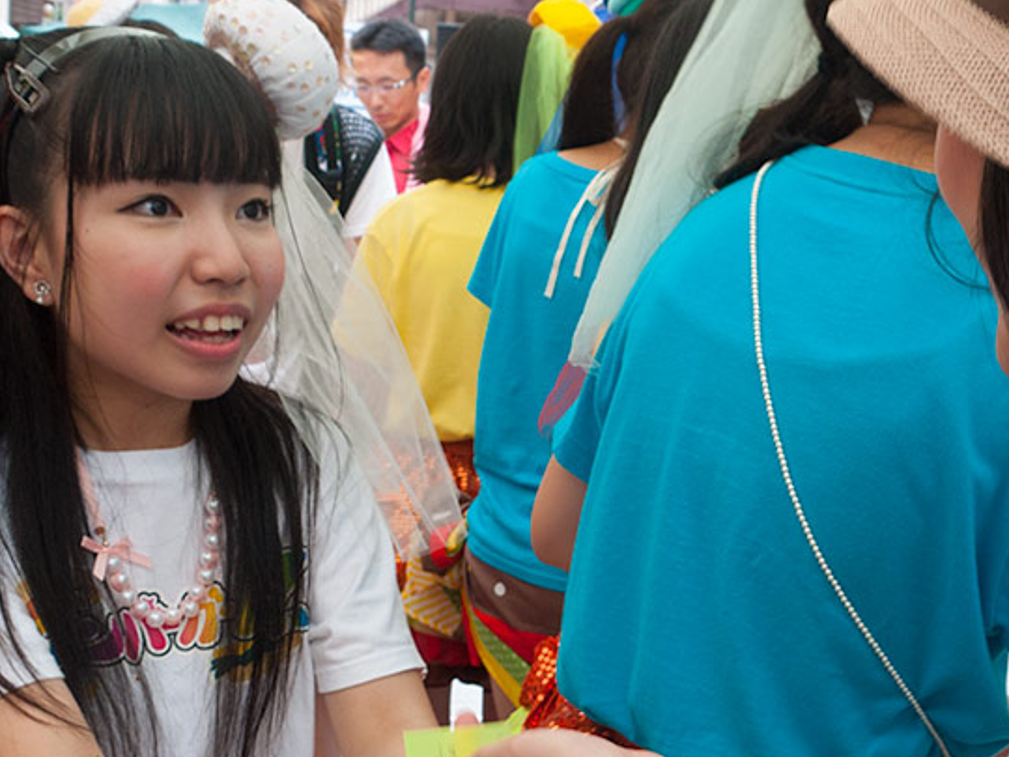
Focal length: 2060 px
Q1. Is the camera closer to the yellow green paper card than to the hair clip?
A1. yep

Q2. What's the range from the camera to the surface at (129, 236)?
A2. 1.28 m

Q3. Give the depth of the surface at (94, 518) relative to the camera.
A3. 1.30 m

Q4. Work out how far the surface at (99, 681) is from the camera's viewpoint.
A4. 1.26 m

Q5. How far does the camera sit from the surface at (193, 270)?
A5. 1.29 m

